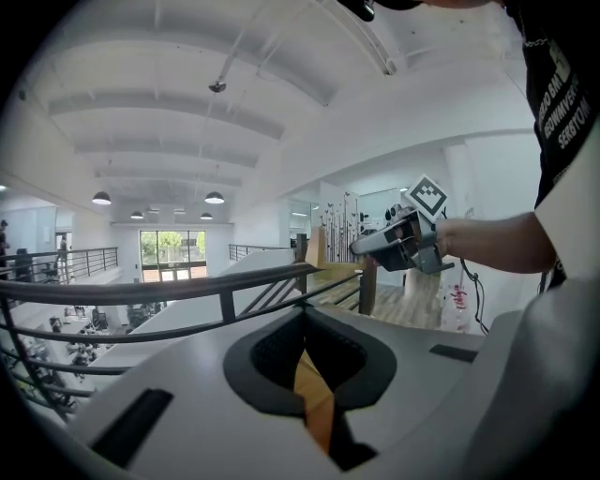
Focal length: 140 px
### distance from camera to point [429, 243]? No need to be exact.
Around 18 cm.

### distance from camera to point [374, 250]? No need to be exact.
Around 22 cm.

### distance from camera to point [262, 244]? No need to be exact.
Around 422 cm.

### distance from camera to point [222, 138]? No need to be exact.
Around 283 cm.

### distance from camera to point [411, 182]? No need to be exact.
Around 240 cm.

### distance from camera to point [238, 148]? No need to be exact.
Around 339 cm.

